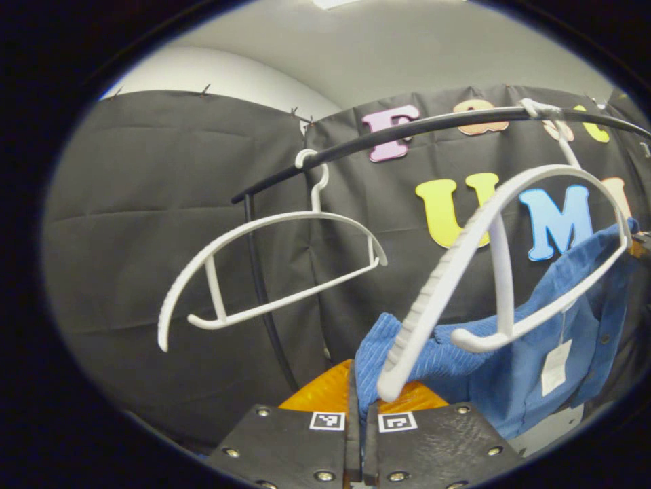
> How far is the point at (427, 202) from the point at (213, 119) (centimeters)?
105
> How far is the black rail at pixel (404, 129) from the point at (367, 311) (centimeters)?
75
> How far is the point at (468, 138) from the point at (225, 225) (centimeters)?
101
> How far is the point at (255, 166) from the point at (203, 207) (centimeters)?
33
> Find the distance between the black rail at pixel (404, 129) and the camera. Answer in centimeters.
18
